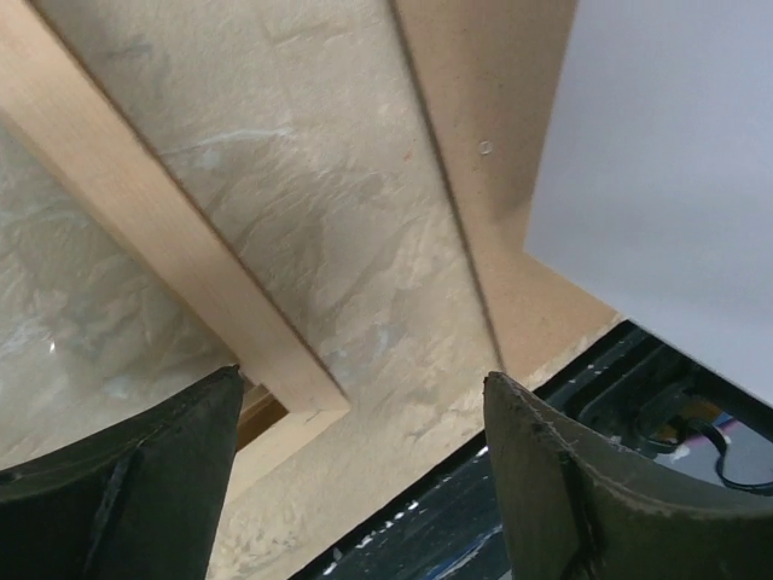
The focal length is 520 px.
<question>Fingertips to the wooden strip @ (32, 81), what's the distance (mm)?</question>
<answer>~102 millimeters.</answer>
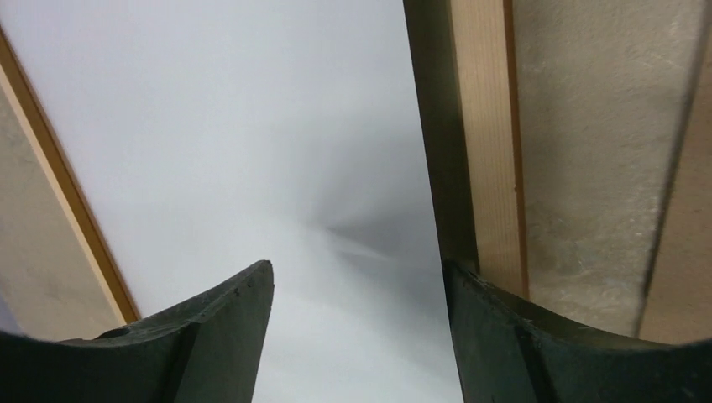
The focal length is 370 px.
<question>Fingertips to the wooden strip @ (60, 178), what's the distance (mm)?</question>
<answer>~274 millimeters.</answer>
